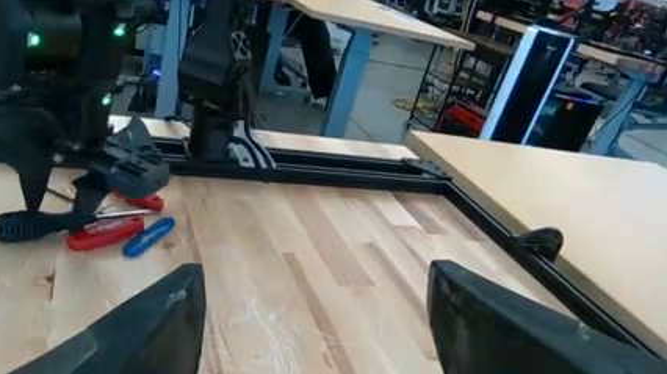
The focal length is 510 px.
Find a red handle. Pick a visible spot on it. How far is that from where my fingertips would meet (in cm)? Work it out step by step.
Where the fingertips would meet: at (316, 287), depth ≈ 10.9 cm
Red handle: at (104, 233), depth ≈ 48.0 cm
Ahead = object depth − fingertip depth = 48.0 − 10.9 = 37.1 cm
Right of the fingertips ≈ -16.4 cm
Down from the fingertips ≈ 1.3 cm
Total distance = √(ahead² + right² + down²) = √(37.1² + (-16.4)² + 1.3²) = 40.6 cm
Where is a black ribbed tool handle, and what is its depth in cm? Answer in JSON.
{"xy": [21, 226], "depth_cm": 45.3}
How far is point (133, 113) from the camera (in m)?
2.609
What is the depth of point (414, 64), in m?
3.883
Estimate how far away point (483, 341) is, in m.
0.084
